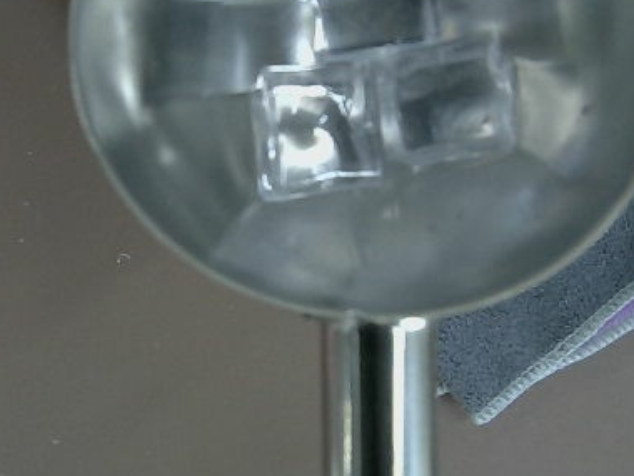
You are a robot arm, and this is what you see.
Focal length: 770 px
Along the camera's viewing axis, the steel scoop @ (377,423) is 10.1 cm out.
Along the camera's viewing axis, the surface at (45,323) is 29.6 cm out.
Along the camera's viewing axis, the surface at (124,435) is 29.7 cm out.
Along the camera's viewing axis, the surface at (261,386) is 29.7 cm out.
Along the camera's viewing axis, the surface at (501,127) is 14.6 cm out.
Along the camera's viewing axis, the surface at (147,293) is 29.6 cm out.
The real-world distance between the surface at (124,435) and the steel scoop @ (377,423) is approximately 21.8 cm.
Seen from the camera, the surface at (533,393) lies further off than the surface at (114,60) by about 15.7 cm.
